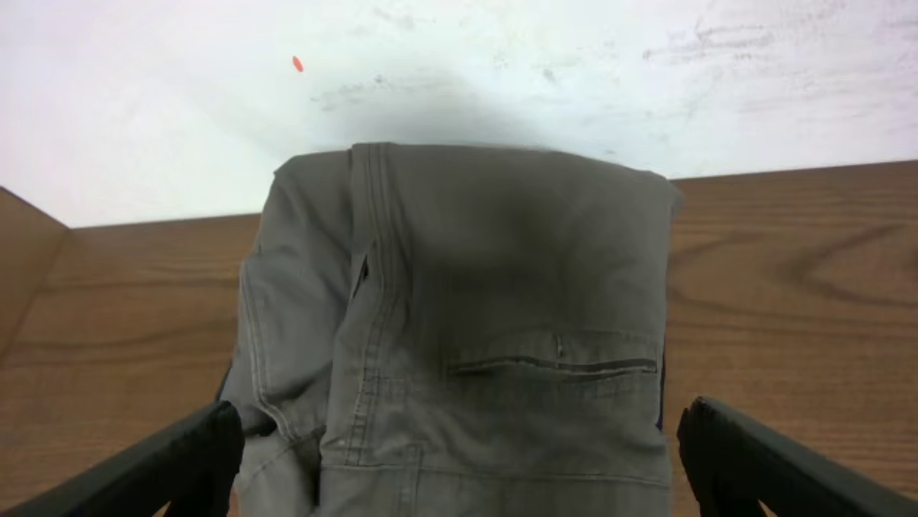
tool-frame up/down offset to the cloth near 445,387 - down 4.7 inches
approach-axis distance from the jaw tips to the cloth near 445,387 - 5.8 inches
